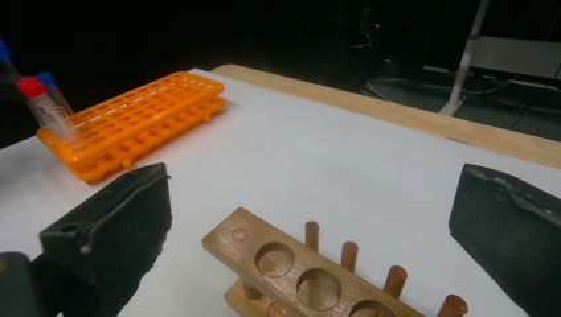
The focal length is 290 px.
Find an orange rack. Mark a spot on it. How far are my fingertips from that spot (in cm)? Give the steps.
Where the fingertips would meet: pixel (302, 174), depth ≈ 11.2 cm
Orange rack: pixel (129, 124), depth ≈ 38.3 cm
Ahead = object depth - fingertip depth = 38.3 - 11.2 = 27.1 cm
Right of the fingertips ≈ -21.1 cm
Down from the fingertips ≈ -5.1 cm
Total distance = √(ahead² + right² + down²) = √(27.1² + (-21.1)² + (-5.1)²) = 34.7 cm
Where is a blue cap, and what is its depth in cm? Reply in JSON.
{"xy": [45, 77], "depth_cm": 35.8}
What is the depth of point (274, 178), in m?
0.342
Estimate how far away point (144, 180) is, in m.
0.074
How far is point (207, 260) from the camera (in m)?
0.261
